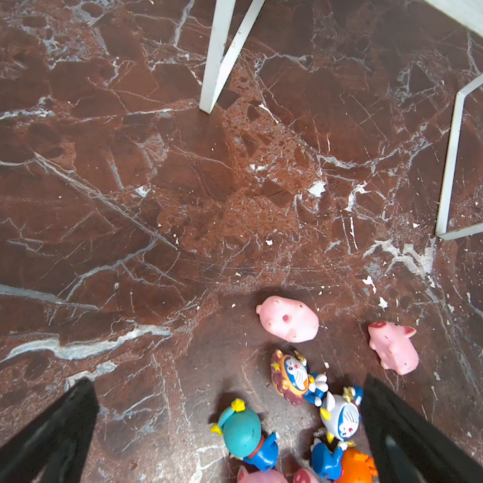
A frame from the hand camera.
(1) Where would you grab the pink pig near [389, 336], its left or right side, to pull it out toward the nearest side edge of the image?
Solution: Right.
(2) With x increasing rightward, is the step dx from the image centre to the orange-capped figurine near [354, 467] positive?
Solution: Yes.
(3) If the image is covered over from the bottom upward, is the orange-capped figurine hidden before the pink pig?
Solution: Yes.
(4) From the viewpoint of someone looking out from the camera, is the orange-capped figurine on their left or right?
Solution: Right.
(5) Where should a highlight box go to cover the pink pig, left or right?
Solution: Right.
